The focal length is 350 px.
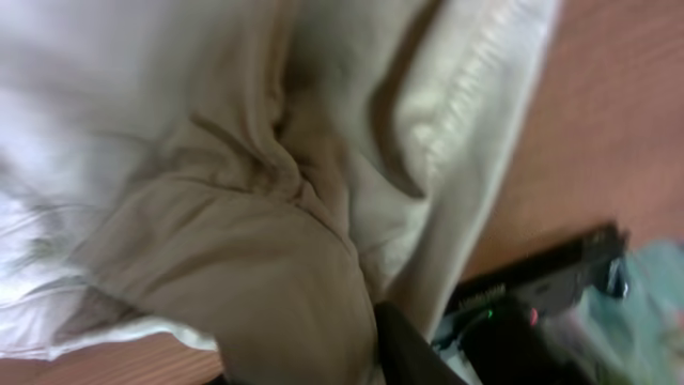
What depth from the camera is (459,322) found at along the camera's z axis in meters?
0.271

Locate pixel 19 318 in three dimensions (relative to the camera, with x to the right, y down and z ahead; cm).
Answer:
(-20.0, 8.0, 21.6)

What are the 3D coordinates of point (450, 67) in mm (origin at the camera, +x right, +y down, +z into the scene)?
(65, -72, 201)

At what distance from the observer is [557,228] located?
311 mm

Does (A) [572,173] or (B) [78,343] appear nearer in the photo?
(B) [78,343]

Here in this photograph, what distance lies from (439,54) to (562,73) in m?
0.099

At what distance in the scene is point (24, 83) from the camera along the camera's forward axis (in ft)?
0.511

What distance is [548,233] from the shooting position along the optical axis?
0.312m

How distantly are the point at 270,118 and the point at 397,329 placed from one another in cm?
14.1

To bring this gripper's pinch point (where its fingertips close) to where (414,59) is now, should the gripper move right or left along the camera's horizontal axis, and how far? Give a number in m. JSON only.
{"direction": "right", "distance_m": 0.042}

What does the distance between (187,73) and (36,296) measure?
0.577ft

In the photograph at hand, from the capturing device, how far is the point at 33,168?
176 millimetres

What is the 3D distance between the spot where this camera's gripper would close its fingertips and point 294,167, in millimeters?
115

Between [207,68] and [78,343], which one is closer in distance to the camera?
[207,68]

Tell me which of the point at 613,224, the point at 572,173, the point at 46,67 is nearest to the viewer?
the point at 46,67

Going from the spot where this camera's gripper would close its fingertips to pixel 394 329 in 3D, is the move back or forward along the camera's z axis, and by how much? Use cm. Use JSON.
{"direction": "back", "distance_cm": 2.2}

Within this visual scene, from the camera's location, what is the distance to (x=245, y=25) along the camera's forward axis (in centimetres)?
16.3

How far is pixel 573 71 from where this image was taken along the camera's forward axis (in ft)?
0.752

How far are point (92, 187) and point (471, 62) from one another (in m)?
0.226

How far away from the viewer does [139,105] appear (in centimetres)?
17.3

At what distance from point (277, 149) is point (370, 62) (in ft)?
0.226

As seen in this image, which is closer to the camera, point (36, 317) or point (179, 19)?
point (179, 19)

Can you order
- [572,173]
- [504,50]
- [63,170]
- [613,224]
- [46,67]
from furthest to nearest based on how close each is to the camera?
[613,224] → [572,173] → [504,50] → [63,170] → [46,67]

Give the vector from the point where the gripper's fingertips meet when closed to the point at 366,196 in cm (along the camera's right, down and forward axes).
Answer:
(1.8, -3.1, 13.2)

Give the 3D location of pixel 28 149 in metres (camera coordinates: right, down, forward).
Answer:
(-0.154, -0.021, 0.171)

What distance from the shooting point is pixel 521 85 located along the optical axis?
0.219 meters

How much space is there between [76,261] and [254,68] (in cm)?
15.5
